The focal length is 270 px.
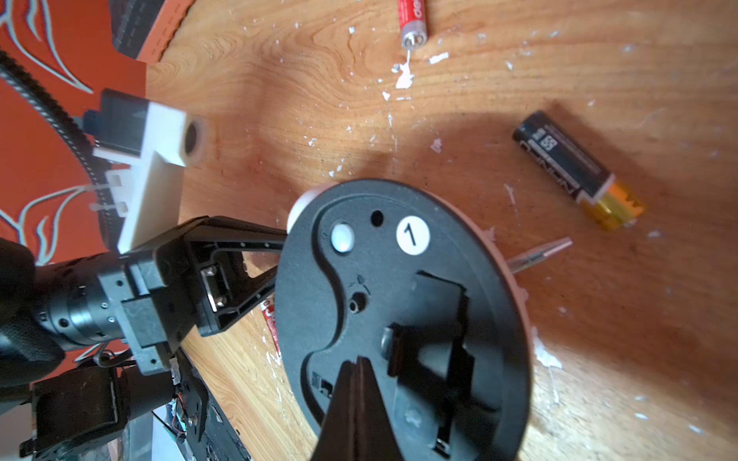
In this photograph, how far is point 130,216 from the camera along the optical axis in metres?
0.14

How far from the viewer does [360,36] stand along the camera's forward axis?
0.17 meters

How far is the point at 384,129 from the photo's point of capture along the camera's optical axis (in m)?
0.16

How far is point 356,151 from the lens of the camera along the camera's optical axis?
7.00 inches

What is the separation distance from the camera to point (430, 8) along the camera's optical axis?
0.14m

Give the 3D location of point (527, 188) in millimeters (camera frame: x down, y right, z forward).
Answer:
(-17, 70, 121)

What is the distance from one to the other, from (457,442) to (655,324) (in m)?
0.08

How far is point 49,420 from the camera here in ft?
0.87

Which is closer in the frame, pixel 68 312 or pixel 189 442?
pixel 68 312

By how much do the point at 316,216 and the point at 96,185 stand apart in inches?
5.83

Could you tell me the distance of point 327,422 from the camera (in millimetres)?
69

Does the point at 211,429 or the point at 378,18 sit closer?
the point at 378,18

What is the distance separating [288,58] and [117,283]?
19.3cm

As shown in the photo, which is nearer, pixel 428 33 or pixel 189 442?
pixel 428 33

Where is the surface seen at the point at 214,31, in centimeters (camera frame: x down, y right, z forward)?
(-21.7, -18.1, 29.6)

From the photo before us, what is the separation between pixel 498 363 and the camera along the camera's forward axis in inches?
3.02

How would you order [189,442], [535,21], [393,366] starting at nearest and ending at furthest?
[393,366], [535,21], [189,442]

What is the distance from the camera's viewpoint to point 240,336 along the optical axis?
28.2cm

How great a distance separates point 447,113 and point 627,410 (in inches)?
5.37

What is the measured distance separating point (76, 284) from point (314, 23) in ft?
0.75

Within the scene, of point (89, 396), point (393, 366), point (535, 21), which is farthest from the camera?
point (89, 396)

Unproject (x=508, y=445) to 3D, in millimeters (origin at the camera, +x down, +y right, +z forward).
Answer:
(54, 37, 75)

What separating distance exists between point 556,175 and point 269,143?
217mm
